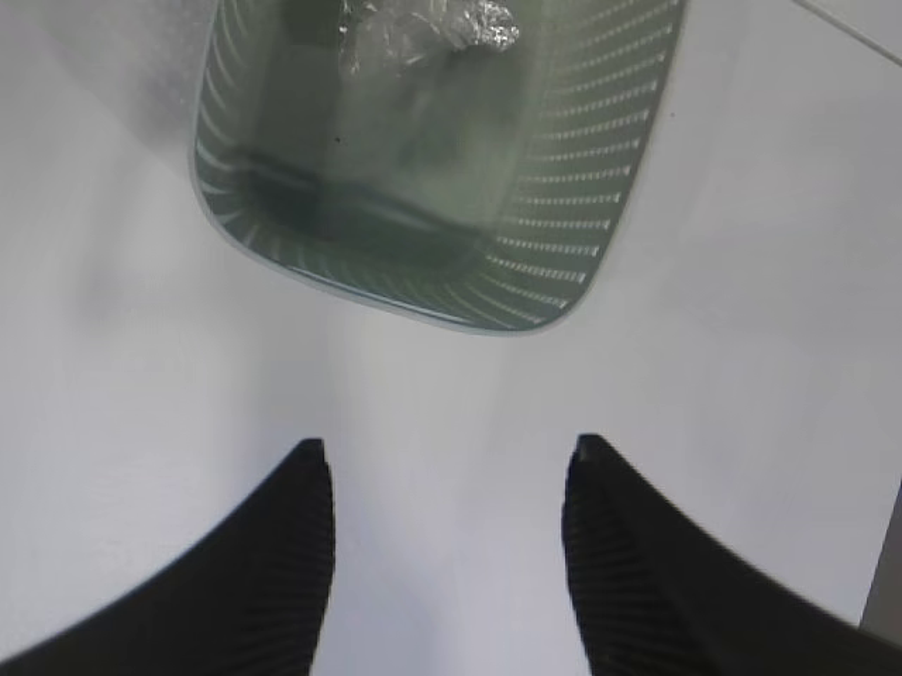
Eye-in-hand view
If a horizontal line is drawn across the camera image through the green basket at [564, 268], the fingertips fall below it.
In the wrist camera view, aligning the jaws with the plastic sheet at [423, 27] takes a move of 0.2 inches to the left and 2.4 inches up.
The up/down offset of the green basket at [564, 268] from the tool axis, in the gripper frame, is 1.0 inches down.
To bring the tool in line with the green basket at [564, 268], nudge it right.
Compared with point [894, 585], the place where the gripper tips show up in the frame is higher.
